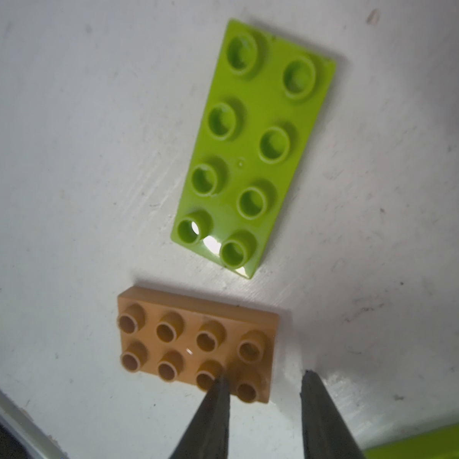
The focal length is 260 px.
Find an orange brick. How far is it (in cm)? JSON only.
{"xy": [188, 338], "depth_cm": 9.9}
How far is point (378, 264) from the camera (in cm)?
8.4
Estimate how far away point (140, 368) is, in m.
0.106
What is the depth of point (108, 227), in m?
0.104
